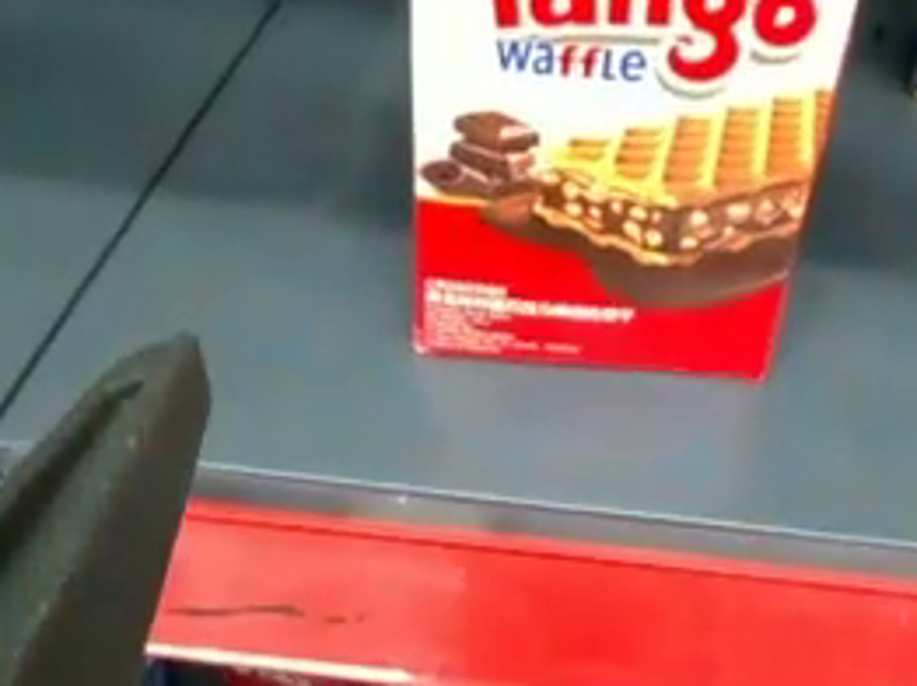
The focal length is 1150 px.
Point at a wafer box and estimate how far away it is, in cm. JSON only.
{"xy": [649, 68], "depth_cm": 25.3}
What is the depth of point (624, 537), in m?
0.271
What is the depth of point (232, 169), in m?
0.375
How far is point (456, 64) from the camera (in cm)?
25.4
